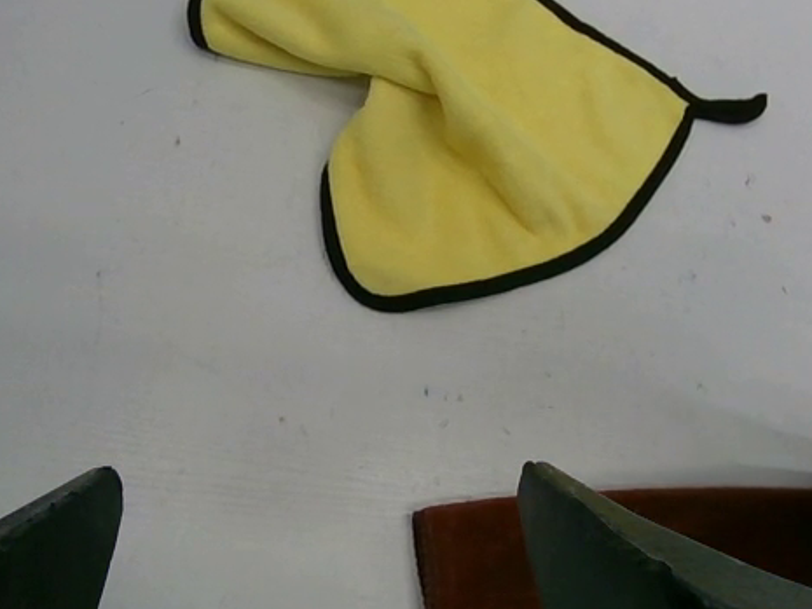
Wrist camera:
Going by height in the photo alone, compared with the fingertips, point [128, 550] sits lower.
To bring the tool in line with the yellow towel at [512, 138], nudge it right.
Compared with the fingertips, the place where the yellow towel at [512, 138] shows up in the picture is higher.
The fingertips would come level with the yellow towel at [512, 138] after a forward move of 27 centimetres.
